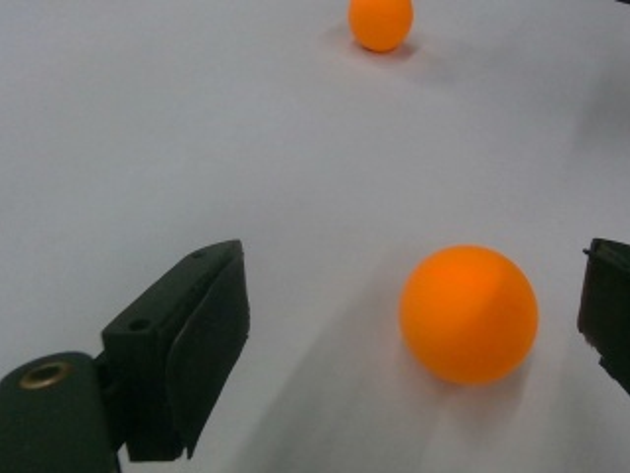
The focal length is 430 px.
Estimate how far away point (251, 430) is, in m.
0.12
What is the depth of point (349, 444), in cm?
12.0
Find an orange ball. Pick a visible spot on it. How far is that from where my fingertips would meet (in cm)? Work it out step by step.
Where the fingertips would meet: at (406, 265), depth: about 11.4 cm
Orange ball: at (467, 306), depth: about 11.2 cm
Ahead = object depth - fingertip depth = 11.2 - 11.4 = -0.2 cm
Right of the fingertips: about 1.6 cm
Down from the fingertips: about 1.1 cm
Straight-line distance = sqrt(ahead^2 + right^2 + down^2) = sqrt((-0.2)^2 + 1.6^2 + 1.1^2) = 2.0 cm
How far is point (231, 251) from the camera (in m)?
0.09
